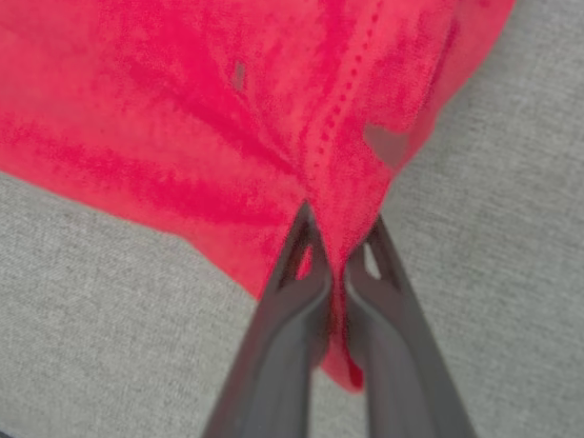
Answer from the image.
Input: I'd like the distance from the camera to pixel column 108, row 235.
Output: About 17.7 cm.
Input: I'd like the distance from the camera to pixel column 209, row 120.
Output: About 15.5 cm.
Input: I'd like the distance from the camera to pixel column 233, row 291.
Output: About 17.0 cm.
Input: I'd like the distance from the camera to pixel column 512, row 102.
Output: About 14.7 cm.
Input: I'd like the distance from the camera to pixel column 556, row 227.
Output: About 14.8 cm.
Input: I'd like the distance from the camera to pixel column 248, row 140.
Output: About 15.1 cm.
